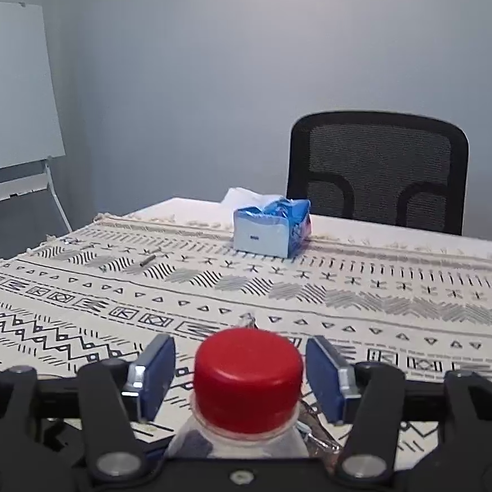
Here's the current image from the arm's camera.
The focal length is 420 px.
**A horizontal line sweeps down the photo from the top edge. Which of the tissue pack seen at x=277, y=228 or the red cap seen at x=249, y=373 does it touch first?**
the tissue pack

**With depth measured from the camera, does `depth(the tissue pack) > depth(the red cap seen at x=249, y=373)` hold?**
yes

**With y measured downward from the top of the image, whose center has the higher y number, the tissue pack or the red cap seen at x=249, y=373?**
the red cap

